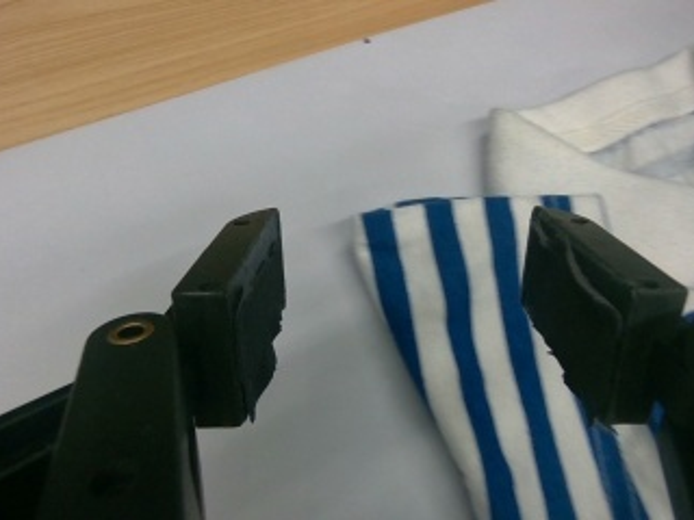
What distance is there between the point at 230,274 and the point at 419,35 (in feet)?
0.53

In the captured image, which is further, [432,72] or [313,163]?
[432,72]

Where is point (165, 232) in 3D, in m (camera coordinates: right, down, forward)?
(-0.058, -0.009, 0.154)

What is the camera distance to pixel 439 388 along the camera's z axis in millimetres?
139

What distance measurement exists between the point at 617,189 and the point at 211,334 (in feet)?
0.48

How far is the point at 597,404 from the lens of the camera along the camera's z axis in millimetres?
78

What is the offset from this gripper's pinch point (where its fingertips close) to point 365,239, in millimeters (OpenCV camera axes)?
(-9, -9, 45)

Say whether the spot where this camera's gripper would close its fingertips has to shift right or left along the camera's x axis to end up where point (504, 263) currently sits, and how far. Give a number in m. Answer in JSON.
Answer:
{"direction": "right", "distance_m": 0.036}

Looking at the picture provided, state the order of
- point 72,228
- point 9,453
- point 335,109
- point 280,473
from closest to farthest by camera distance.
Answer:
point 9,453
point 280,473
point 72,228
point 335,109

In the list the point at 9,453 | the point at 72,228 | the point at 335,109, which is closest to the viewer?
the point at 9,453

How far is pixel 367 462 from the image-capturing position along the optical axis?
0.433 ft

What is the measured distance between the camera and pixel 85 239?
5.95 inches

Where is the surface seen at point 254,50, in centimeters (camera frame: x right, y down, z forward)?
(-4.0, -9.2, 20.9)

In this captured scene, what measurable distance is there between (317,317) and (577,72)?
156 mm

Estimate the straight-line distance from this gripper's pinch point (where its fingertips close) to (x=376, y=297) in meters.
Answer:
0.04

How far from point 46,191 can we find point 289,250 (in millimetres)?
81

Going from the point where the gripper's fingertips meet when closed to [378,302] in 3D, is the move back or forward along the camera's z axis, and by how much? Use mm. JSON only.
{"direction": "forward", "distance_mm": 38}

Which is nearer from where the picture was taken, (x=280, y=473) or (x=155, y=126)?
(x=280, y=473)

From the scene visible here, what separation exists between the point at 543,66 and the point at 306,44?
0.344 feet

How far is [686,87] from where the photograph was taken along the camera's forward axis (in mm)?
185

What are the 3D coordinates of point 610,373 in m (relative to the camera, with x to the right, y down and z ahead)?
(0.043, 0.019, 0.074)

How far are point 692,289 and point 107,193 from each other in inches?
7.86

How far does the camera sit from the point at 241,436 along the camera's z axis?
13.2 cm

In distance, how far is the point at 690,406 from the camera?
2.40 inches

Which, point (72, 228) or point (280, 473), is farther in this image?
point (72, 228)

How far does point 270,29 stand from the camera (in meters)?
0.22

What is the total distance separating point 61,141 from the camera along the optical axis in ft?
0.54
